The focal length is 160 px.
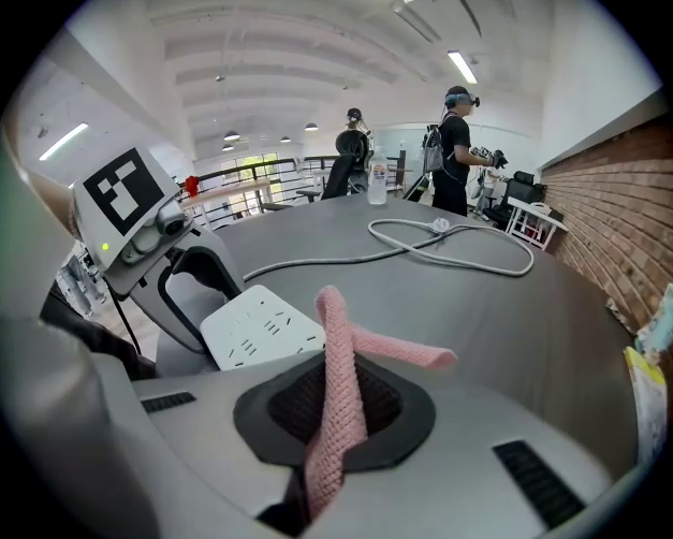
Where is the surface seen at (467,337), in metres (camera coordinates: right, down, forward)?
(0.140, 0.074, 0.137)

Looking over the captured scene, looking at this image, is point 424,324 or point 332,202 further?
point 332,202

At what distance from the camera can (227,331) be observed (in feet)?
0.425

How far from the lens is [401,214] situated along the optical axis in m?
0.462

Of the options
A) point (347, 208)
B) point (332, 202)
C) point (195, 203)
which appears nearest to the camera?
point (347, 208)

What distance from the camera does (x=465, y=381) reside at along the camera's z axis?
0.335ft

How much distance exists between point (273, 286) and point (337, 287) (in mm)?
93

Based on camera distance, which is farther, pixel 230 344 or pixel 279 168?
pixel 279 168

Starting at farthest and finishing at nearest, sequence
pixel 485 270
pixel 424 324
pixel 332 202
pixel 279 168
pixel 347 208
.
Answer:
pixel 279 168 > pixel 332 202 > pixel 347 208 > pixel 485 270 > pixel 424 324

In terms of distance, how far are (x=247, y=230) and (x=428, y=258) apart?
1.484 feet

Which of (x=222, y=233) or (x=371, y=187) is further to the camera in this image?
(x=371, y=187)

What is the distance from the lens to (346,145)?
863 mm

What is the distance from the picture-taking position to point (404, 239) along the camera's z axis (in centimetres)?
32.1

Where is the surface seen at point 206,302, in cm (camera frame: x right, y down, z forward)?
(-19.2, 4.9, 20.0)

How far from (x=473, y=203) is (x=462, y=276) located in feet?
16.653

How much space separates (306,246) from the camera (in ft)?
1.037

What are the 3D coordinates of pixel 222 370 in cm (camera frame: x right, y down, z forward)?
(-10.1, 9.0, 11.3)

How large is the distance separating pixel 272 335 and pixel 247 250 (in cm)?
25.1

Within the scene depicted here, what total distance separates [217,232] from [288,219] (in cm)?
23.3

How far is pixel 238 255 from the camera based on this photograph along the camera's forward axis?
0.306 metres

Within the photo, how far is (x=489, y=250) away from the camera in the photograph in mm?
276

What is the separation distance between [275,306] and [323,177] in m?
2.877

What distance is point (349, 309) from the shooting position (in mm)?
184
